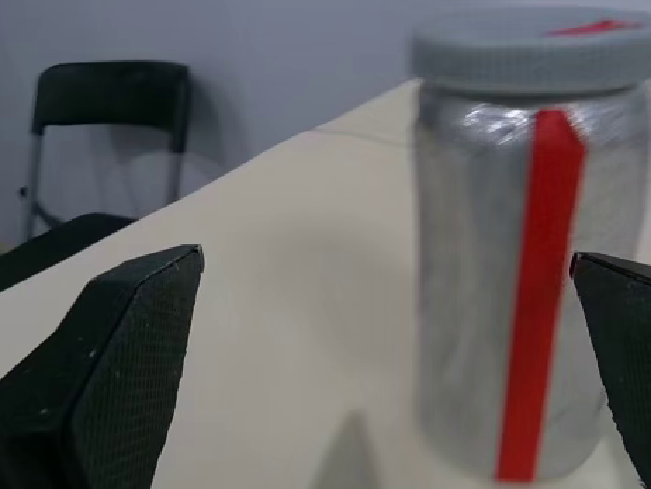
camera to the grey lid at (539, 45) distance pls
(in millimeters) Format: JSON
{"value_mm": 104}
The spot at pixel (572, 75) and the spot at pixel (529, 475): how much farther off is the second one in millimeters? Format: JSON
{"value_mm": 43}
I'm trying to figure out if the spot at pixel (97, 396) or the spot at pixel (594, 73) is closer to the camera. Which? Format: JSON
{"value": "spot at pixel (97, 396)"}
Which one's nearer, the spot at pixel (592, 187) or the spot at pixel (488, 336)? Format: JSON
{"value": "spot at pixel (592, 187)"}
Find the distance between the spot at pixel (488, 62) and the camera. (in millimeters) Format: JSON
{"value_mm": 110}
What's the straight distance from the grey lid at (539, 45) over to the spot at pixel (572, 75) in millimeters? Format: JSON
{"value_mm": 9}
